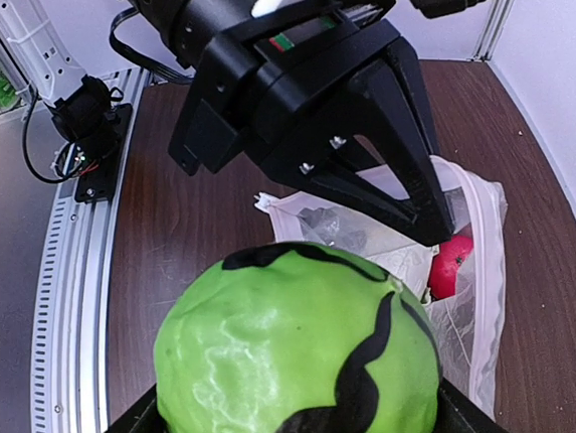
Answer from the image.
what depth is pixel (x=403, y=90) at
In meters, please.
~0.108 m.
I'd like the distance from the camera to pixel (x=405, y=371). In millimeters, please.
~66 mm.
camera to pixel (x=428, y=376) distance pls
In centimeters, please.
~7.1 cm.
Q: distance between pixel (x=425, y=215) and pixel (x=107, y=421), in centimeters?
~41.1 cm.
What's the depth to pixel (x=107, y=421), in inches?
~12.5 in.
